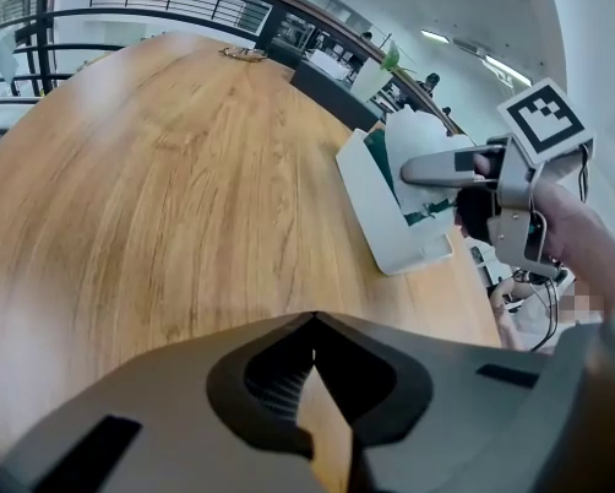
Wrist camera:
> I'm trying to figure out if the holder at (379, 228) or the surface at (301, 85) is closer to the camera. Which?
The holder at (379, 228).
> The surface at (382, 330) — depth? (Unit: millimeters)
~79 millimeters.
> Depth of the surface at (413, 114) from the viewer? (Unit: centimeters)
~18 centimeters.
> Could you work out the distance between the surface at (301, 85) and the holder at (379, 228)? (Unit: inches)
~16 inches.
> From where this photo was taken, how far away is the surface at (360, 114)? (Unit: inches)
~14 inches.
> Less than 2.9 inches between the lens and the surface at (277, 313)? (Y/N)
N.
